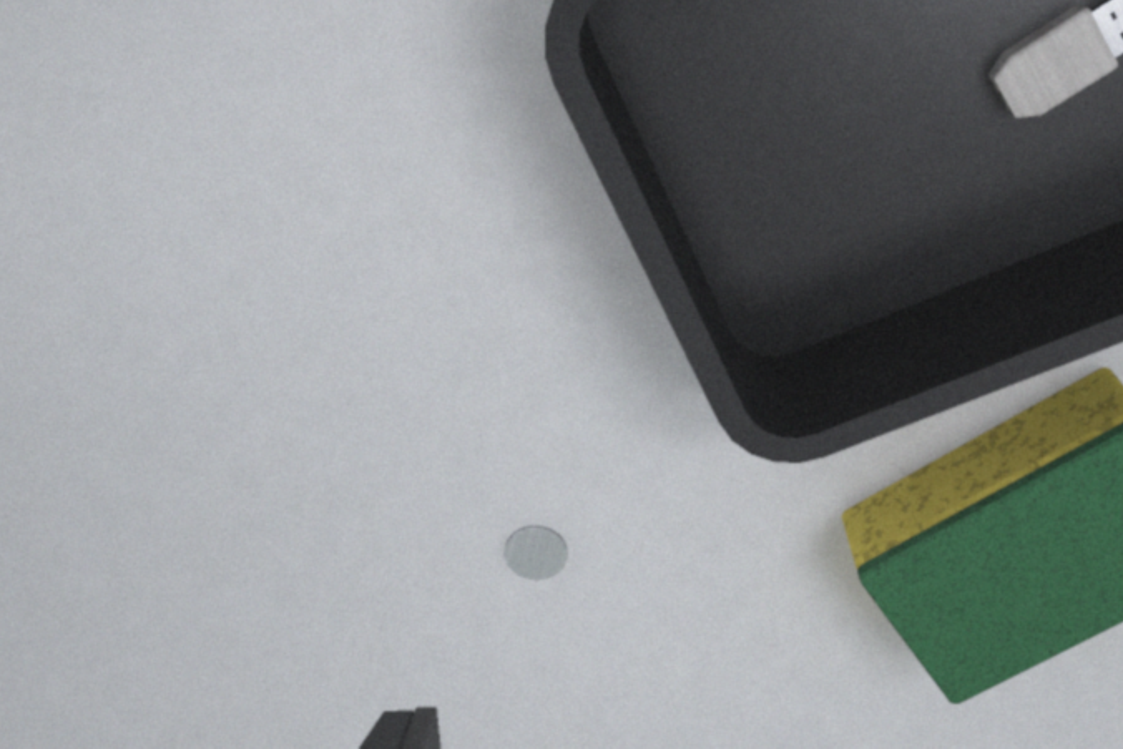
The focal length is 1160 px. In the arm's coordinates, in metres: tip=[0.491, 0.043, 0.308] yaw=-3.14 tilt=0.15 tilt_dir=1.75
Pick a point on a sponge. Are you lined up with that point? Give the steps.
Sponge: pixel (1034, 537)
Where the gripper would land: (693, 80)
Error right in the image ≈ 0.097 m
Error up in the image ≈ -0.129 m
Image right, in the arm's axes = (cos(yaw), sin(yaw)) = (cos(-3.14), sin(-3.14)) = (-1.000, -0.002)
Image up, in the arm's axes = (-sin(yaw), cos(yaw)) = (0.002, -1.000)
Move = error right × image right + error up × image up = 0.097 × (-1.000, -0.002) + (-0.129) × (0.002, -1.000) = (-0.097, 0.129) m
Target = tip + move = (0.491, 0.043) + (-0.097, 0.129) = (0.394, 0.172) m
Length of the move = √((-0.097)² + 0.129²) = 0.161 m
Lined up (within 0.02 m)? 0.161 ≥ 0.02, so no
